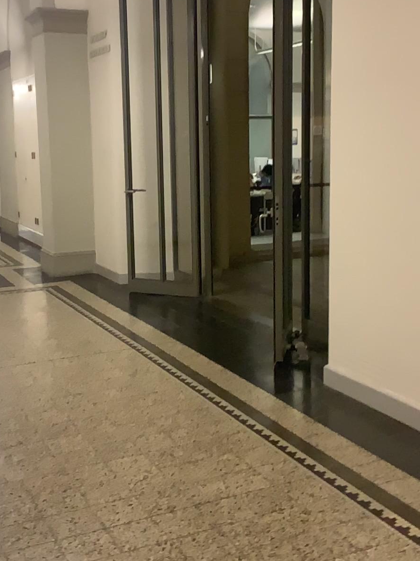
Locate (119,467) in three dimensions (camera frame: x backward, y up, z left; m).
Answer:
(-3.61, -0.88, 0.43)

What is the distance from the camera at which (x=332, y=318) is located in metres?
4.67

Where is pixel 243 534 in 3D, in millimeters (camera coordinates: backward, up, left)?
(-3001, -986, -130)

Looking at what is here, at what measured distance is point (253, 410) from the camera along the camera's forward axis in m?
4.36

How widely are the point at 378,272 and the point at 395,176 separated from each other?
22.0 inches

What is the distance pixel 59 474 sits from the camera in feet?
11.6

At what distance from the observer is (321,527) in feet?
10.0

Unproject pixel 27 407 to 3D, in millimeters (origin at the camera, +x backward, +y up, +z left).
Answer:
(-4379, -727, 1054)

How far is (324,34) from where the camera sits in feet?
14.8

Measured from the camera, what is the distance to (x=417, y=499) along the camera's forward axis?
129 inches

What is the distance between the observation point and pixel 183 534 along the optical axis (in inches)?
118

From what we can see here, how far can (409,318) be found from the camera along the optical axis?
407cm

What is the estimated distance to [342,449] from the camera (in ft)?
12.4
